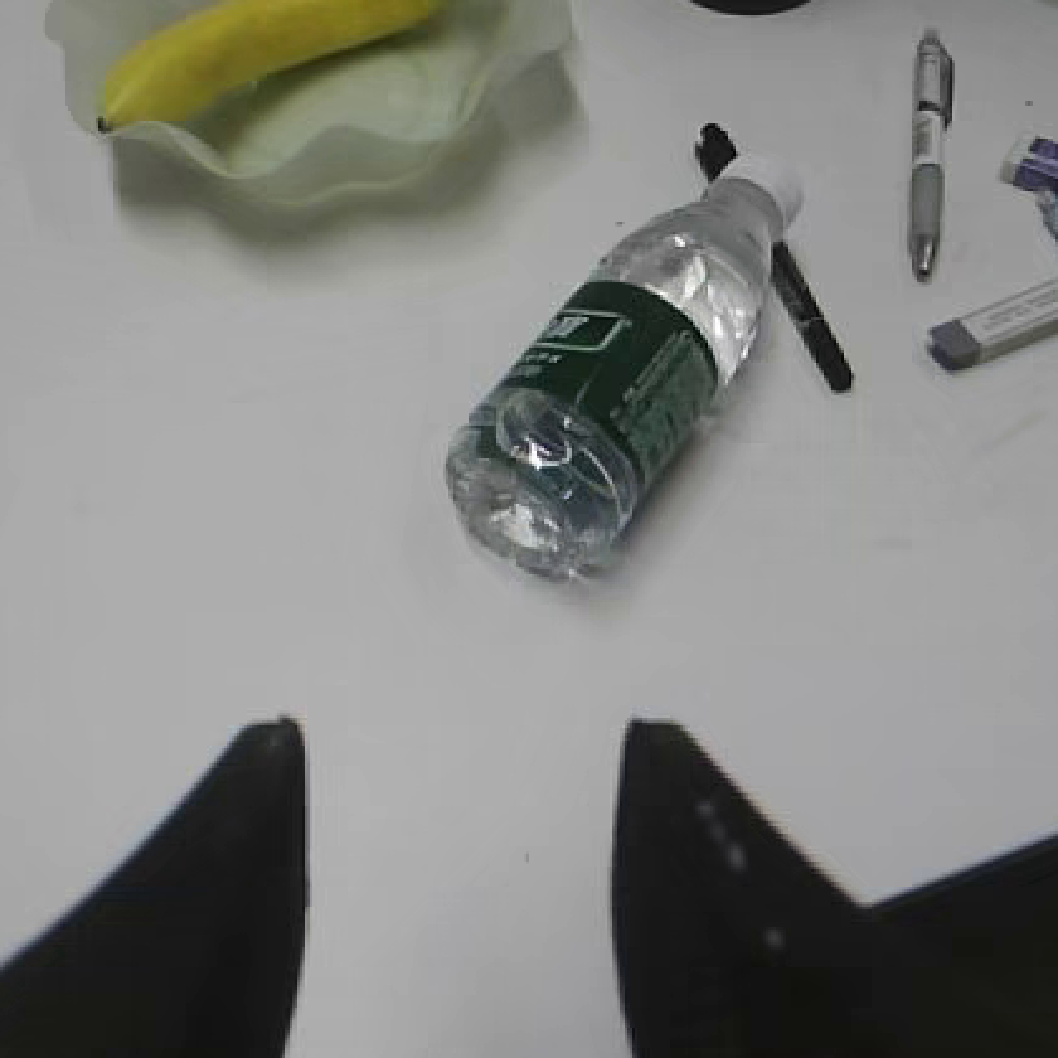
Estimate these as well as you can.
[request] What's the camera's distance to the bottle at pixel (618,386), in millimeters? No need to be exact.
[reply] 362 millimeters
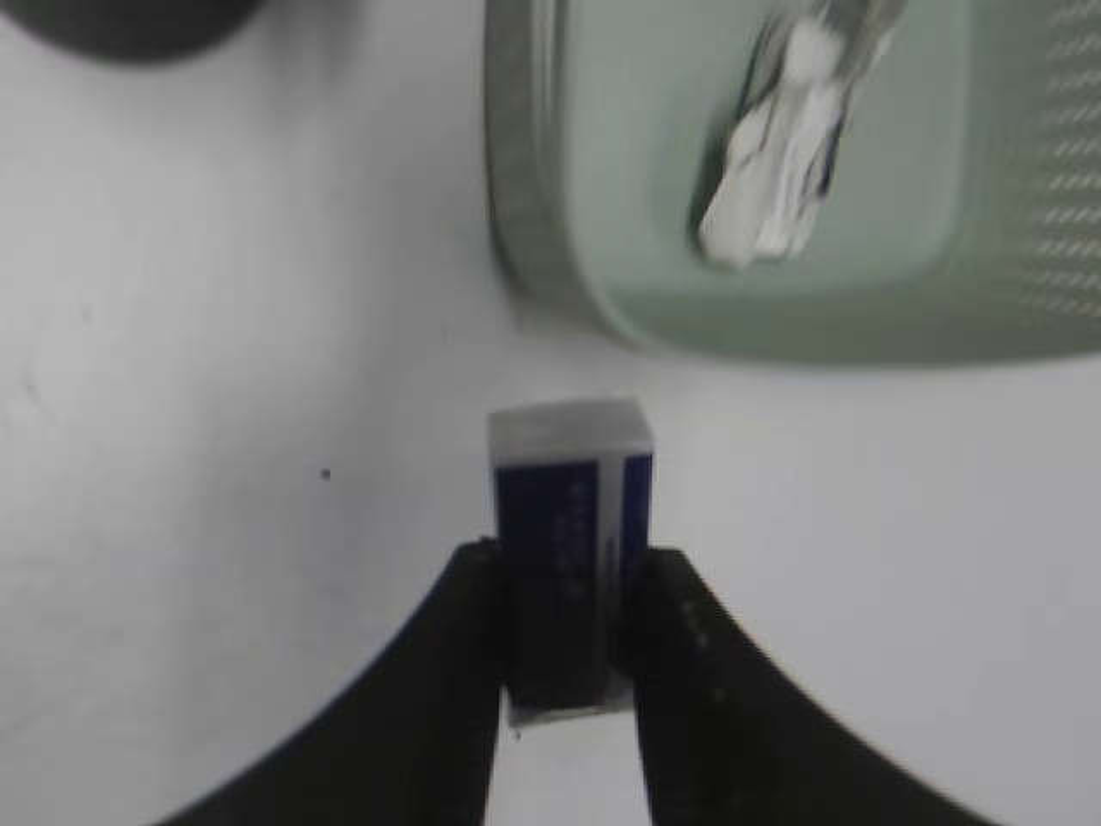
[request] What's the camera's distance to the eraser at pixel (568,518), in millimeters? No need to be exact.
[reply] 105 millimeters
